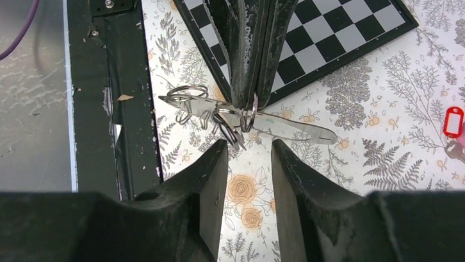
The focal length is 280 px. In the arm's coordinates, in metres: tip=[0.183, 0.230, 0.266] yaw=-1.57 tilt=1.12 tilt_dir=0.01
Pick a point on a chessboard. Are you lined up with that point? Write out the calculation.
Chessboard: at (352, 16)
Going straight down, the gripper lands at: (255, 167)
Error right in the picture ≈ 0.154 m
Error up in the picture ≈ 0.227 m
Picture right, in the arm's axes = (cos(yaw), sin(yaw)) = (cos(-1.57), sin(-1.57)) = (0.001, -1.000)
Picture up, in the arm's axes = (-sin(yaw), cos(yaw)) = (1.000, 0.001)
Move = error right × picture right + error up × picture up = 0.154 × (0.001, -1.000) + 0.227 × (1.000, 0.001) = (0.227, -0.154) m
Goal = tip + move = (0.183, 0.230) + (0.227, -0.154) = (0.410, 0.076) m
Distance to move = √(0.227² + (-0.154)²) = 0.274 m
Lined up (within 0.02 m)? 0.274 ≥ 0.02, so no
